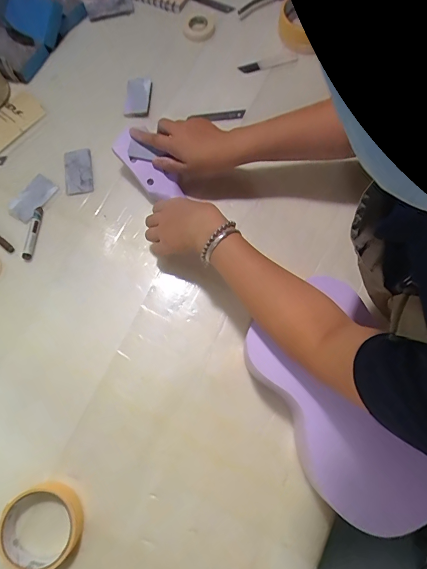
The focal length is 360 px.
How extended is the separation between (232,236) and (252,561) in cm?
37.7

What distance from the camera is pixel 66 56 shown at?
0.589 m

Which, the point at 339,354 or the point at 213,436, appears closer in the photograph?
the point at 339,354

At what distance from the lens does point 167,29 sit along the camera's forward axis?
2.084 ft

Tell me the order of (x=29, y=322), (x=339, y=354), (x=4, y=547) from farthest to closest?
(x=29, y=322)
(x=4, y=547)
(x=339, y=354)

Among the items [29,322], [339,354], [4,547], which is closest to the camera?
[339,354]

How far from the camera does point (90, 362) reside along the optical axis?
48.2cm

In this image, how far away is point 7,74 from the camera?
23.10 inches

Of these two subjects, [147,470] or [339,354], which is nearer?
[339,354]

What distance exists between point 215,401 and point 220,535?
151mm

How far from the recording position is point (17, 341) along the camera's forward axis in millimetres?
500

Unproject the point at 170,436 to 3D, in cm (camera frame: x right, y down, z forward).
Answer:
(-5.4, 19.3, 46.1)

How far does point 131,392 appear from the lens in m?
0.476

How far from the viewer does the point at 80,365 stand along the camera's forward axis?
48.0 centimetres

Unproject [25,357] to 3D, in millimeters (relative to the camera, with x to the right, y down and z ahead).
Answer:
(-254, 98, 491)

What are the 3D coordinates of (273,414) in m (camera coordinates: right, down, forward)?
(0.077, 0.168, 0.469)

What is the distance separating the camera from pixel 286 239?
541 millimetres

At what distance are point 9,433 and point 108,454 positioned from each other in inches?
5.19

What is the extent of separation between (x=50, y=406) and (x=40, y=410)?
0.60 inches

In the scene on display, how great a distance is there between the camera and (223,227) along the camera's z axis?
41.3 centimetres

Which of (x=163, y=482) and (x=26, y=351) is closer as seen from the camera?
(x=163, y=482)

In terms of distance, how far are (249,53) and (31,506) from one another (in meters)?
0.733

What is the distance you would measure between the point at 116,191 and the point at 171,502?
1.427ft
